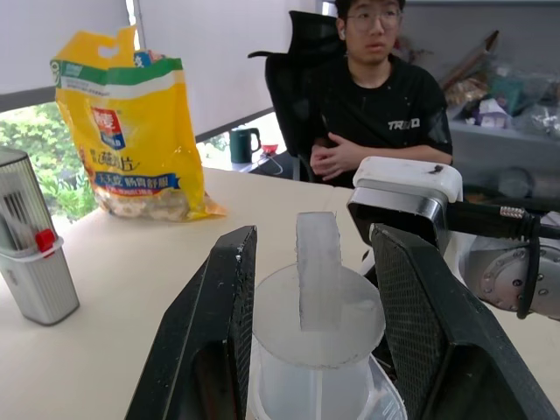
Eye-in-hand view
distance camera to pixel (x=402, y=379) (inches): 3.3
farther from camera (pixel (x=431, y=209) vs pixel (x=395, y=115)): pixel (x=395, y=115)
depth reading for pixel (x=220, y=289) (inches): 2.7
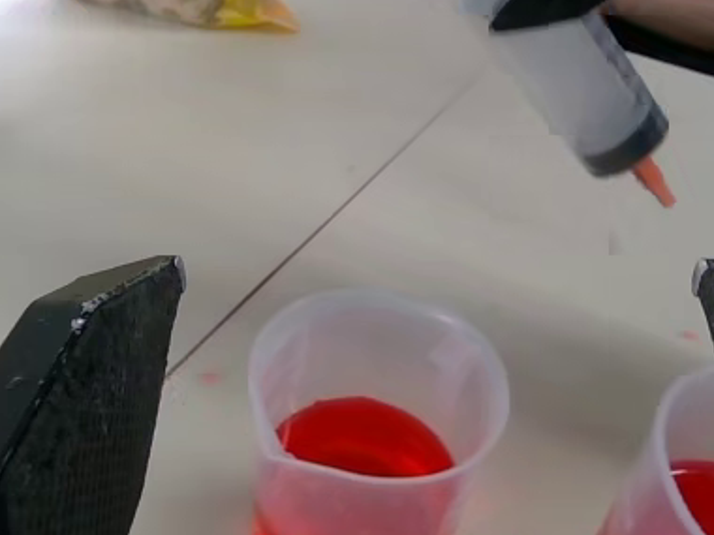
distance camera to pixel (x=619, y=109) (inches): 10.2
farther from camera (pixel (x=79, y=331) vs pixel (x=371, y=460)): pixel (x=371, y=460)
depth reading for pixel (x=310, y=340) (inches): 9.7
